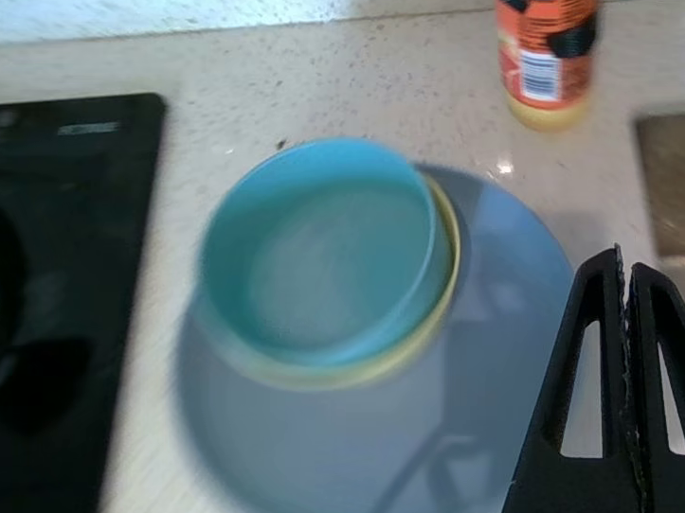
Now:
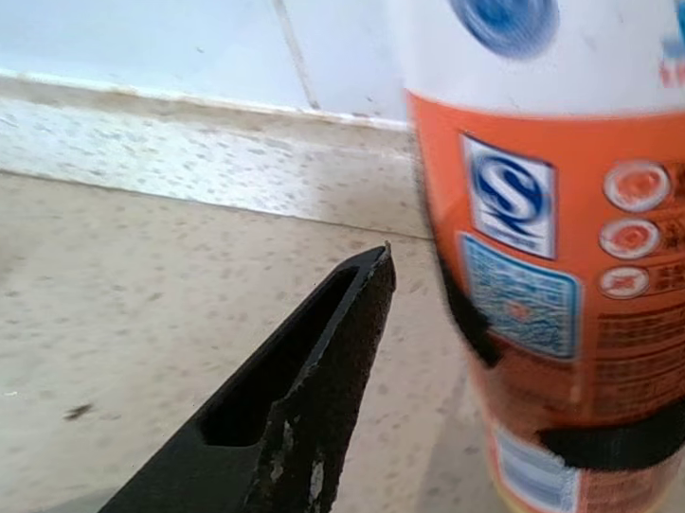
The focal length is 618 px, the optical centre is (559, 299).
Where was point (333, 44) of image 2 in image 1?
out of view
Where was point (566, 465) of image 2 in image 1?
[556, 57]
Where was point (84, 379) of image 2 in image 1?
[270, 131]
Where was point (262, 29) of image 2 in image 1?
out of view
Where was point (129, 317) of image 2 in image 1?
[272, 97]
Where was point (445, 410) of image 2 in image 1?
[472, 94]
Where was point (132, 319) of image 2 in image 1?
[274, 97]
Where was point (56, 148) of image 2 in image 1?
[163, 7]
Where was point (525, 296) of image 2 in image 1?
out of view
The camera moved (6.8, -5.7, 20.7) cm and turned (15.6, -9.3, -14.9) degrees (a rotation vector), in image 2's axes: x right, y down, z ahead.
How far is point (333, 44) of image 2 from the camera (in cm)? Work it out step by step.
In image 1: out of view, so can't triangulate
Depth by eye ≈ 21.1 cm
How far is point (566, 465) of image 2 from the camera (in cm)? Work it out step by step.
In image 1: (556, 57)
Lens distortion: small
Without the rotation = (556, 57) rotated by (-15.6, 9.3, 14.9) degrees = (692, 252)
Disparity in y = 252 − 465 = -213 px
Pixels from centre = 252 − 299 = -47 px
Depth = (focal length × move down − pixels from centre × move ahead) ÷ disparity = (618 × (-5.7) − (-47) × 20.7) ÷ (-213) = (-3522.6 − (-972.9)) ÷ (-213) = -2549.7 ÷ (-213) = 12.0 cm
